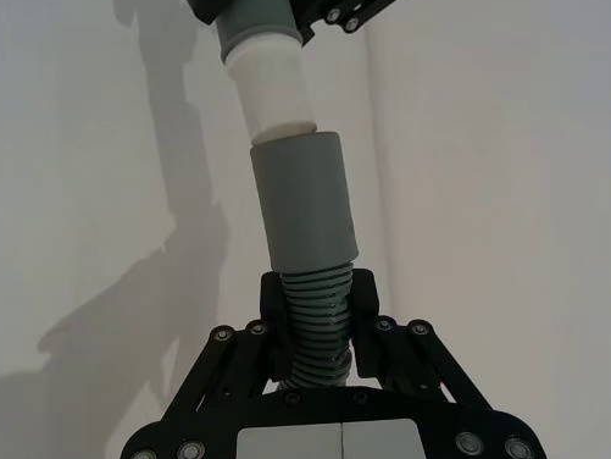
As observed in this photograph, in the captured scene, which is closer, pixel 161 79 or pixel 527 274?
pixel 161 79

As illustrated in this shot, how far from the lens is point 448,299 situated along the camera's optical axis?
44.8cm

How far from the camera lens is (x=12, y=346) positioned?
124 millimetres

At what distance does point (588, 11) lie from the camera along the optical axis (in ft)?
1.24

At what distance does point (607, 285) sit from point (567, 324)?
44mm

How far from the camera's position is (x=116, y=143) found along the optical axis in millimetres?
172

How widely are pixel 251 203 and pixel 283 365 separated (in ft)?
0.35

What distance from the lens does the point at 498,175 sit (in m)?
0.42

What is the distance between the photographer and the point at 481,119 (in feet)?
1.40

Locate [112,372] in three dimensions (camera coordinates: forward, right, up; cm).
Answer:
(15.2, -6.2, -4.6)

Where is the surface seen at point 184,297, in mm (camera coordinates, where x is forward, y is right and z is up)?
(188, -48, -27)

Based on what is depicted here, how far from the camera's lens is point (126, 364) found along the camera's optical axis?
0.517 feet

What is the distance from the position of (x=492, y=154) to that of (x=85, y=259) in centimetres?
36.5

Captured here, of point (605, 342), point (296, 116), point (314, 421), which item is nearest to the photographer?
point (314, 421)

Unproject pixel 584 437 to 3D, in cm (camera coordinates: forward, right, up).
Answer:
(39.6, 23.3, -17.4)

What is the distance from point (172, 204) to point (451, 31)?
34.4 centimetres

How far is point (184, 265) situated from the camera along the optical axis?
0.628 ft

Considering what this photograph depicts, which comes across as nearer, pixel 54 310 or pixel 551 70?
pixel 54 310

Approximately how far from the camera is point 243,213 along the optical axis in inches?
9.15

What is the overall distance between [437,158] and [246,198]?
0.845 ft

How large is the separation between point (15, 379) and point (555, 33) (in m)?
0.43

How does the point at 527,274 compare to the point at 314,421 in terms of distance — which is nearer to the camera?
the point at 314,421

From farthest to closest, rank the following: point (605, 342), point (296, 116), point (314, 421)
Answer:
point (605, 342), point (296, 116), point (314, 421)
